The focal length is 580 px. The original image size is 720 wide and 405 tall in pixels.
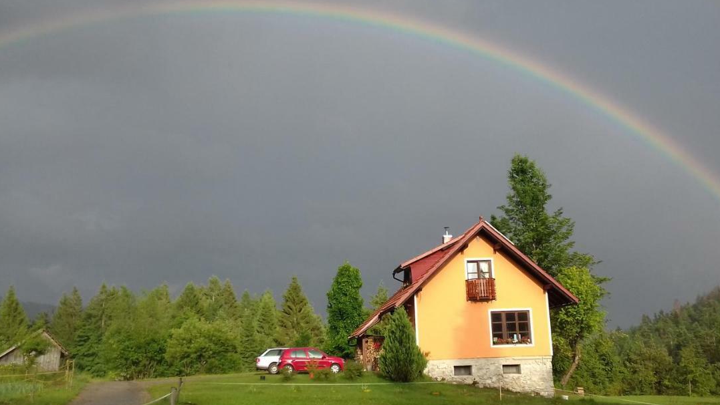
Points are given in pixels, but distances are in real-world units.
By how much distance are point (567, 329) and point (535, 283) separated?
43.5 ft

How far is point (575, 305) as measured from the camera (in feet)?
146

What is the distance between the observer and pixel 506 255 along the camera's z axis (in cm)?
3438

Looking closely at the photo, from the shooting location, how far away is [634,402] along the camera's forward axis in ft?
105

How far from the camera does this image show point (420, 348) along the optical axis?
30124mm

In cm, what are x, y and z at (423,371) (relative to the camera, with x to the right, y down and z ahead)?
(329, 871, 2993)

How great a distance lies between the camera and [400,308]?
29.0 m

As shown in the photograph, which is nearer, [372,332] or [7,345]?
[372,332]

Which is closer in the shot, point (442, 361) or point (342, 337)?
point (442, 361)

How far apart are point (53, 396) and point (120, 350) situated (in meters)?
28.2

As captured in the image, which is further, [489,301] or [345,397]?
[489,301]

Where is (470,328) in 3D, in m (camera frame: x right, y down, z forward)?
(6.37, 7.24, 33.15)

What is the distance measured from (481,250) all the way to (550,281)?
431cm

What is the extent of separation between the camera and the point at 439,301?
33.5m

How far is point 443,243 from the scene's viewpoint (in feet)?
131

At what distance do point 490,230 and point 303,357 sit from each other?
535 inches

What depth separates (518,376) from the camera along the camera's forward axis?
107ft

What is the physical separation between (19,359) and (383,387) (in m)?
38.8

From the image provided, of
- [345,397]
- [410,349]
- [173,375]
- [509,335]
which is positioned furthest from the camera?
[173,375]

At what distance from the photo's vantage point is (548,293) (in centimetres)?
3480

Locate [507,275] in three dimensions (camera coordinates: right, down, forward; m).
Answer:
(8.77, 4.36, 34.17)

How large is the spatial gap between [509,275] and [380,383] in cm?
1096

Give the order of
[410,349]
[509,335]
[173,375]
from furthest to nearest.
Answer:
[173,375] → [509,335] → [410,349]
